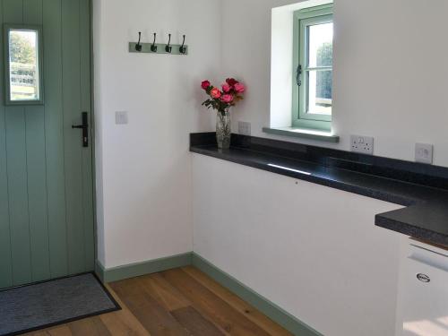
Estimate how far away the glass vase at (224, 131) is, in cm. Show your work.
Edges: (224, 109), (224, 149)
Actual size ≈ 27.4 cm
Apparent size = 149 − 109 = 40 px
Focal length ≈ 530 px
Distance = focal length × actual size ÷ apparent size = 530 × 27.4 ÷ 40 = 363.1 cm
